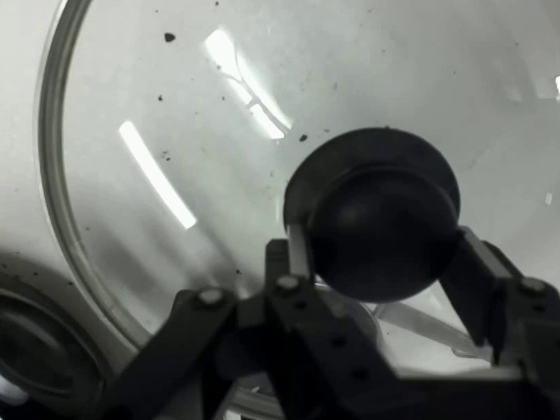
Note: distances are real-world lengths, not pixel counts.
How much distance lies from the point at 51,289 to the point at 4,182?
0.272 feet

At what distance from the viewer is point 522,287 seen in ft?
0.412

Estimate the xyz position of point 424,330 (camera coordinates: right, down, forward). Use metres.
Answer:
(0.097, 0.081, 0.338)

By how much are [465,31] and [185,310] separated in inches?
9.04

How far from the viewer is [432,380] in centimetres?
9.7

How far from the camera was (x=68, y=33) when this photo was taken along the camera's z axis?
18.2 centimetres

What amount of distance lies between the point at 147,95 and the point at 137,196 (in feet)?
0.220

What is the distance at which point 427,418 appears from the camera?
7.6 cm

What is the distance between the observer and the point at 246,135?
30.4cm

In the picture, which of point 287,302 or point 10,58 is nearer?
point 287,302

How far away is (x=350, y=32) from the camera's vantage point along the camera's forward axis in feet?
0.902

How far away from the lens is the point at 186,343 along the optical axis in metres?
0.102

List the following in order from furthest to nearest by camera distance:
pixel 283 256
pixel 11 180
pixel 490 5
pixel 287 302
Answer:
pixel 11 180
pixel 490 5
pixel 283 256
pixel 287 302

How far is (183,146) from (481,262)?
8.42 inches

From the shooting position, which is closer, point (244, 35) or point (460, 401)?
point (460, 401)

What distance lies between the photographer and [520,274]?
0.134 metres

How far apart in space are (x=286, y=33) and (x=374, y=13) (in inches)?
1.94

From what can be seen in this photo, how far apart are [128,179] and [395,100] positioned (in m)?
0.174

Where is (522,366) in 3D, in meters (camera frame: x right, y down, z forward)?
(0.048, 0.031, 0.100)

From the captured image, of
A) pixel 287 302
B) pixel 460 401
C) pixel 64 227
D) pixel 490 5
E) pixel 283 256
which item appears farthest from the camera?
pixel 490 5

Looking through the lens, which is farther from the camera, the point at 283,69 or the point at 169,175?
the point at 169,175

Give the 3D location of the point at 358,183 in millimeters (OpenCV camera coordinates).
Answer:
(24, -8, 155)

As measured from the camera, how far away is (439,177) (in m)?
0.164
